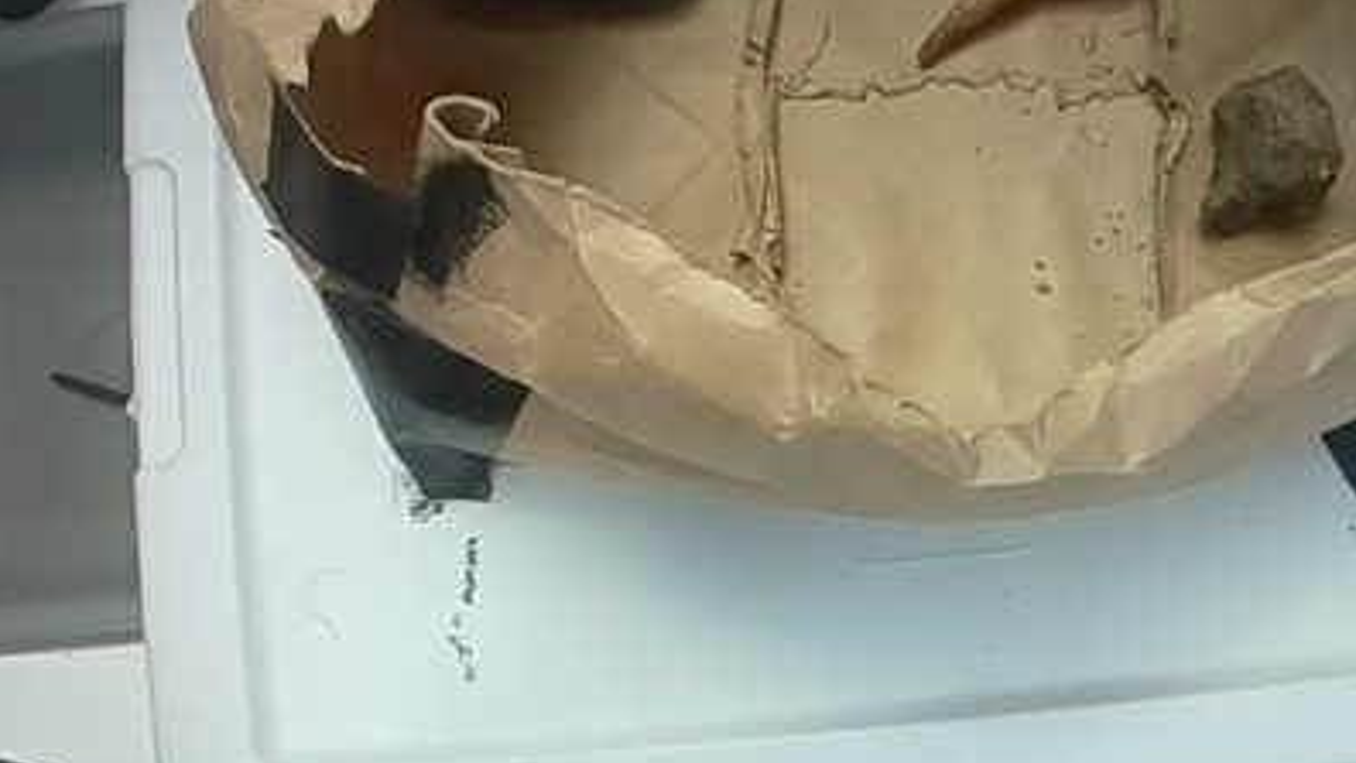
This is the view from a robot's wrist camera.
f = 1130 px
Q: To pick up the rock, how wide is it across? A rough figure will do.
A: 30 mm
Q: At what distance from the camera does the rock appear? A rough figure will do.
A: 266 mm
